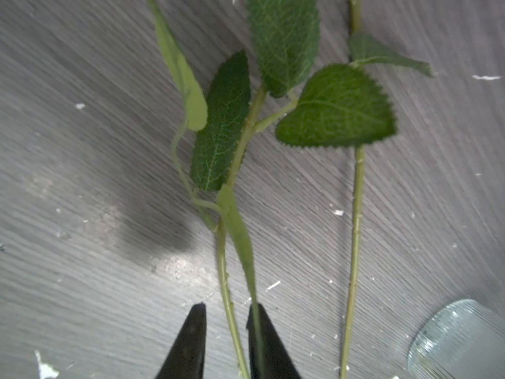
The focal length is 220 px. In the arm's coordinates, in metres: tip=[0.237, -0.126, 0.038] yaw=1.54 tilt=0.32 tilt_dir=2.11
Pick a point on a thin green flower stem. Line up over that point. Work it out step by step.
Thin green flower stem: pixel (220, 252)
Where the gripper would land: (207, 272)
Offset right in the picture ≈ 0.007 m
Offset up in the picture ≈ 0.011 m
Picture right, in the arm's axes = (cos(yaw), sin(yaw)) = (cos(1.54), sin(1.54)) = (0.031, 1.000)
Picture up, in the arm's axes = (-sin(yaw), cos(yaw)) = (-1.000, 0.031)
Move = offset right * picture right + offset up * picture up = 0.007 * (0.031, 1.000) + 0.011 * (-1.000, 0.031) = (-0.011, 0.007) m
Goal = tip + move = (0.237, -0.126) + (-0.011, 0.007) = (0.226, -0.119) m
Length of the move = sqrt((-0.011)^2 + 0.007^2) = 0.013 m
Lined up before moving (within 0.02 m)? 0.013 < 0.02, so yes
